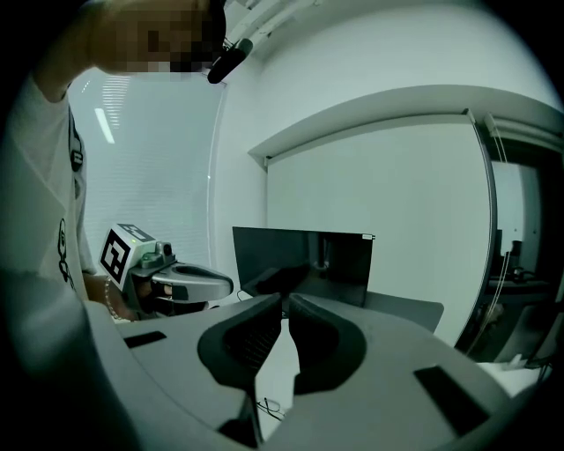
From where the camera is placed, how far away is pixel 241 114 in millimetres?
775

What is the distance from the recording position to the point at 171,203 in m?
0.600

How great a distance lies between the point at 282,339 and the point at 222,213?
740 millimetres

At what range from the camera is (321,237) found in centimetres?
37.2

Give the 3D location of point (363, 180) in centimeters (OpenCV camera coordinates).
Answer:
(37.3, -20.6, 55.7)

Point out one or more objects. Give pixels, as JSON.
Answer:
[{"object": "glasses", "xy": [267, 407]}]

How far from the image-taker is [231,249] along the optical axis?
0.827 metres

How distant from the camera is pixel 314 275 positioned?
15.62 inches

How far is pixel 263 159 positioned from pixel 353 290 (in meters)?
0.975

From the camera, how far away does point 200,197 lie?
70.1 centimetres

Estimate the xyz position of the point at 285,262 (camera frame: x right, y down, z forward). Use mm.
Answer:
(2, 137, 463)

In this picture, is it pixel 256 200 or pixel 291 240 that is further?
pixel 256 200

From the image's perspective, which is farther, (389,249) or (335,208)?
(335,208)

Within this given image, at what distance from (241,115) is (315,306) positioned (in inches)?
44.64

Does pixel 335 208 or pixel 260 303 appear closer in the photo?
pixel 260 303

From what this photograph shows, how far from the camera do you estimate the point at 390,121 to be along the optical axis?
432 mm

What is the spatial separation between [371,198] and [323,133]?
0.464 metres

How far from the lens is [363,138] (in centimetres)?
53.2
